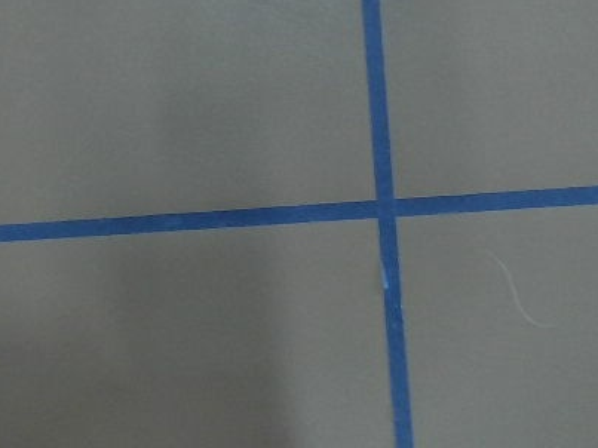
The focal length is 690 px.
Measured from the camera, the spot at (478, 245) is 15.1 inches away.
The depth at the spot at (448, 384) is 15.0 inches.
The spot at (346, 2) lies at roughly 15.4 inches from the camera.
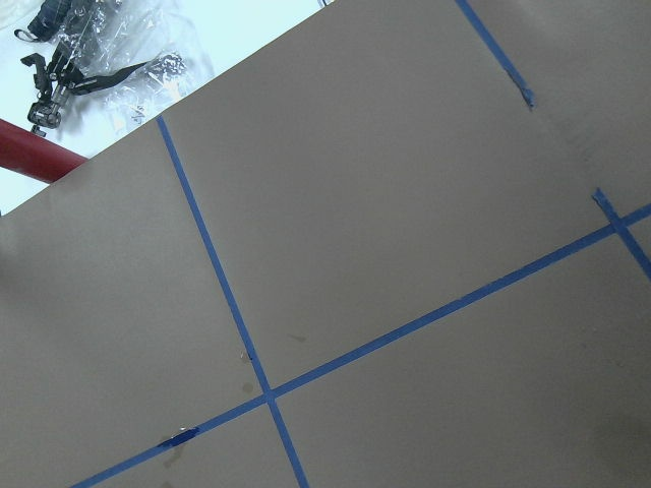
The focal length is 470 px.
Measured from the camera, the spot at (540, 438) is 17.5 inches away.
The depth at the spot at (421, 452) is 18.6 inches.
The spot at (620, 183) lies at roughly 18.2 inches from the camera.
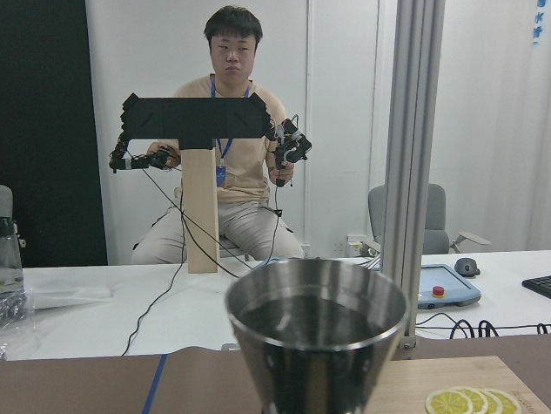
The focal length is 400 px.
Measured from the camera, the spot at (243, 170) is 67.1 inches away.
The depth at the spot at (485, 366) is 24.3 inches.
The spot at (237, 206) lies at roughly 67.0 inches from the camera.
